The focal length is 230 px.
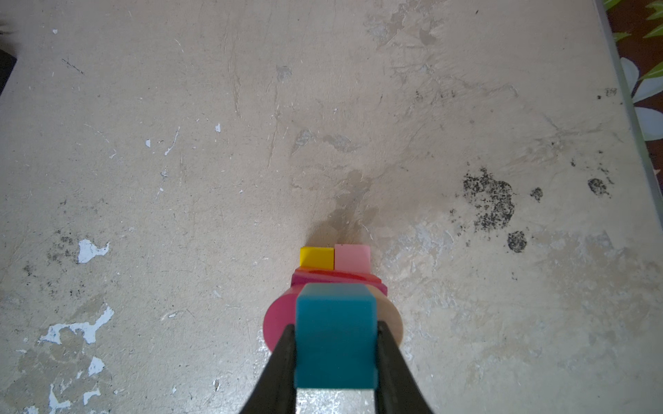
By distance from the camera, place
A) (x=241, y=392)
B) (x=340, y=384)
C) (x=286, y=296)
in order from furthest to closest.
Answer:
(x=241, y=392) → (x=286, y=296) → (x=340, y=384)

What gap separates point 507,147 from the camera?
0.23m

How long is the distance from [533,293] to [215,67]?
374 millimetres

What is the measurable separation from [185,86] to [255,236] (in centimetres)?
16.6

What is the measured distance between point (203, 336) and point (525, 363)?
0.29 meters

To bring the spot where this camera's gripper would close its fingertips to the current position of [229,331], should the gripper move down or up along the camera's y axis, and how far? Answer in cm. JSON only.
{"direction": "down", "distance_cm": 5.7}

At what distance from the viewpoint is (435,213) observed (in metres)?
0.22

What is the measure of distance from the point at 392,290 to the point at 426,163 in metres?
0.12

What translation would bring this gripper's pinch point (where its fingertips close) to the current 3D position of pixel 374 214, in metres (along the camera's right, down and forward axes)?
(0.043, -0.043, 0.130)

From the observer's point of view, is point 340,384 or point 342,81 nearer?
point 340,384

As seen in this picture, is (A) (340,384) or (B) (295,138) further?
(B) (295,138)

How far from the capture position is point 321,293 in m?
0.09

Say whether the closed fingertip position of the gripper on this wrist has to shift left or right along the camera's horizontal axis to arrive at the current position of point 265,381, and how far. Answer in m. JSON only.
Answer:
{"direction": "left", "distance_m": 0.017}

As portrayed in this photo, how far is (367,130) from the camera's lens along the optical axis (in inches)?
9.22

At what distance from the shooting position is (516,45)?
24.4 centimetres

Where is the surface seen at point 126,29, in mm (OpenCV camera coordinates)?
(-221, -178, 252)

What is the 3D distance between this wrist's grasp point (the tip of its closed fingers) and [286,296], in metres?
0.03

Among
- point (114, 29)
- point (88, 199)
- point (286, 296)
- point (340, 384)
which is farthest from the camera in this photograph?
point (114, 29)

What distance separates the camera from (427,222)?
22.3 centimetres

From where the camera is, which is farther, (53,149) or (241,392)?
(53,149)

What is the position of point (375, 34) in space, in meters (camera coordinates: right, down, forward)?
(0.048, -0.171, 0.248)

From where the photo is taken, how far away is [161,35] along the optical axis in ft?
0.82

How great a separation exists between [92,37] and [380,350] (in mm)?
389

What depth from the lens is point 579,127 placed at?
233 millimetres

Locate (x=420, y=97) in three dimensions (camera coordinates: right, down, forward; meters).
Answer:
(0.091, -0.104, 0.238)

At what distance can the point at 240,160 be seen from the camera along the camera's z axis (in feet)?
0.76

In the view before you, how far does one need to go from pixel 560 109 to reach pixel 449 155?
4.84 inches
